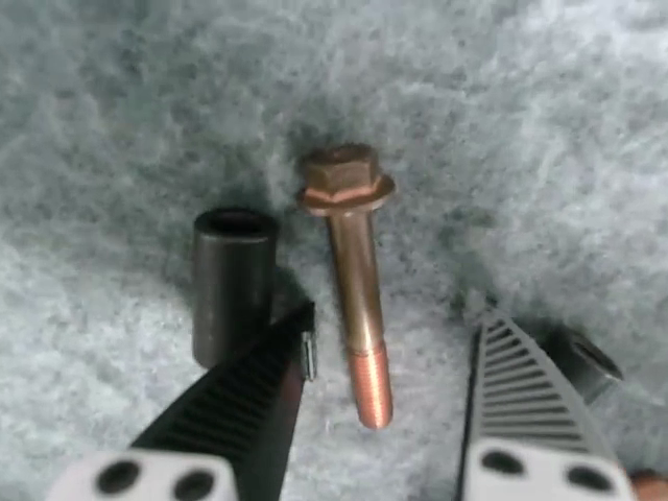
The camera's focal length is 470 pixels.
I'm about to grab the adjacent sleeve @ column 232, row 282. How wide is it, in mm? Maybe 17 mm.
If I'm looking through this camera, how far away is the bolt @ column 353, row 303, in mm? Roughly 110 mm from the viewpoint.
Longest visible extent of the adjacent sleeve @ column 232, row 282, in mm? Probably 33 mm.
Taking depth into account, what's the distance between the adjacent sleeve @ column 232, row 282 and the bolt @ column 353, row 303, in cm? About 2.9 cm, straight-line.
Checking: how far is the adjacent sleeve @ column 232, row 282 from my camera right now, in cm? Its depth is about 9.9 cm.
